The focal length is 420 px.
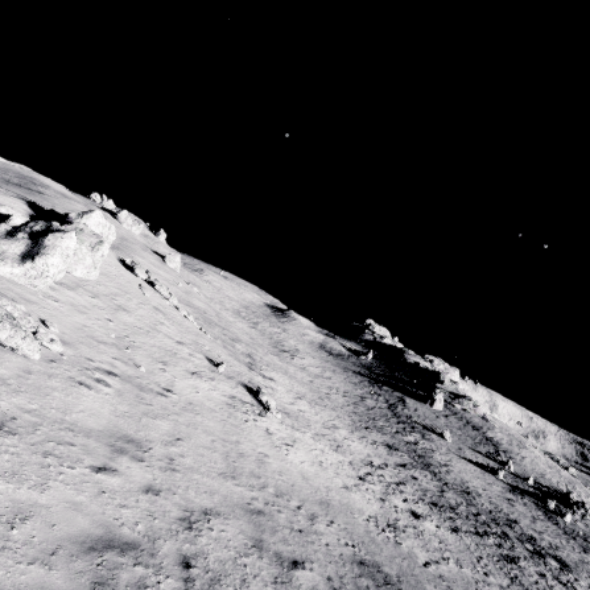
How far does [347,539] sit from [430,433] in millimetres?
48950

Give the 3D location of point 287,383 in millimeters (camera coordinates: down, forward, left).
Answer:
(8640, 41172, 871)

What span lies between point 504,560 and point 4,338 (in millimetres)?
25730

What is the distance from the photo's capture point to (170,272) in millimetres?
58305

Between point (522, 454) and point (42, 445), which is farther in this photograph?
point (522, 454)

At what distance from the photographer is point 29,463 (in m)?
6.94

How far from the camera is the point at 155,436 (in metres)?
11.7

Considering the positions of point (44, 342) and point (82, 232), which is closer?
point (44, 342)

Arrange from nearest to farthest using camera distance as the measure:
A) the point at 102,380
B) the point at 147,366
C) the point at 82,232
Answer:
1. the point at 102,380
2. the point at 147,366
3. the point at 82,232

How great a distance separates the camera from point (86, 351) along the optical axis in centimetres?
1373

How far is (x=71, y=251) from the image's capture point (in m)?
15.6

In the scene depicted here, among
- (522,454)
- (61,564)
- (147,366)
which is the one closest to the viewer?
(61,564)

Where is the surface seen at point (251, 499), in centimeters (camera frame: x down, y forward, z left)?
(597, 1231, 130)

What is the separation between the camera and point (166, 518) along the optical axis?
8342mm

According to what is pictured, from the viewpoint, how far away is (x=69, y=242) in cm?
1549

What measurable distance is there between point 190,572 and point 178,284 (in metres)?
47.8

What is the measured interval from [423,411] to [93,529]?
6936 cm

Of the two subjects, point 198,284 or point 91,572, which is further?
point 198,284

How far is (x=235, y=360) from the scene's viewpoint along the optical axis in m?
29.7

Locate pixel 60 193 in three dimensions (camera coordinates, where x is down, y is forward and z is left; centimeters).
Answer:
(-1491, 6016, 3473)

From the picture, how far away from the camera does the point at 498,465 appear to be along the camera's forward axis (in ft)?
189

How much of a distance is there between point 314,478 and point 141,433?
9621 millimetres

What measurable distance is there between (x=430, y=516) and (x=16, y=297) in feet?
75.6
